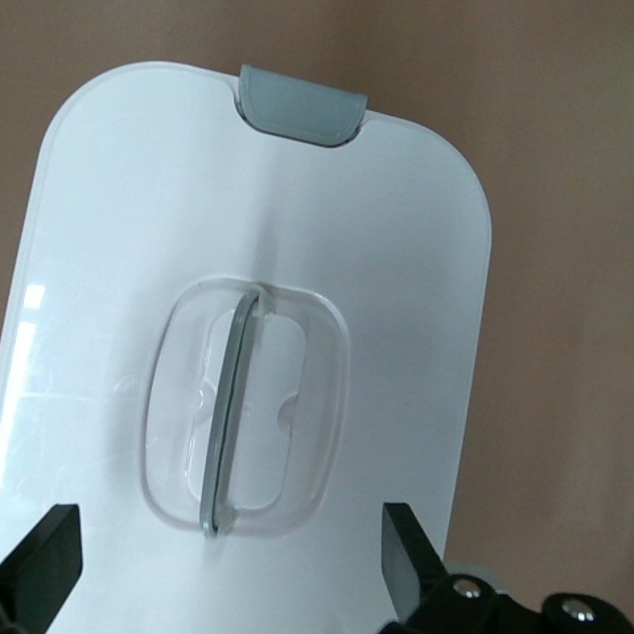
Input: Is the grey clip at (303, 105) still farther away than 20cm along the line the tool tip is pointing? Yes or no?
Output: no
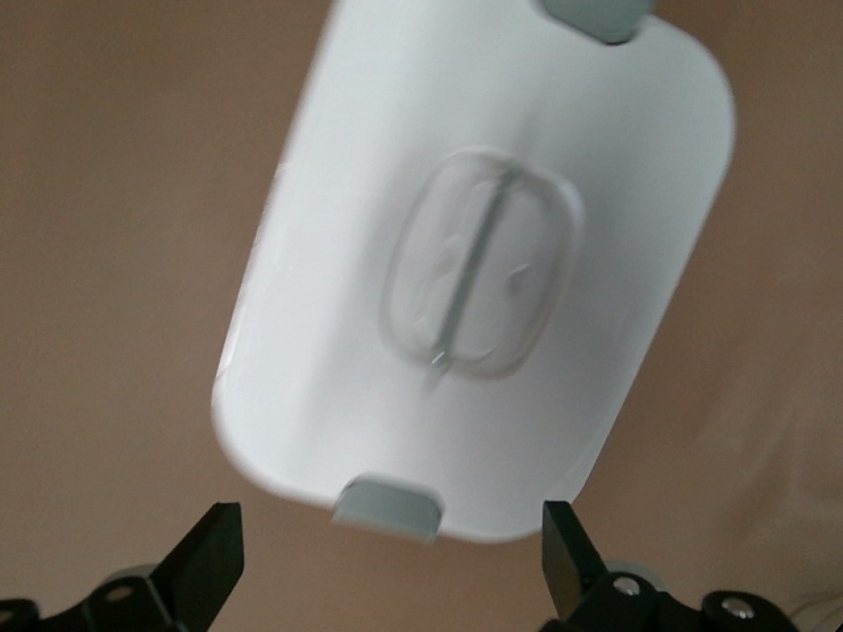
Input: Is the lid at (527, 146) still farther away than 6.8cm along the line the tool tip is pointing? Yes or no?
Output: yes
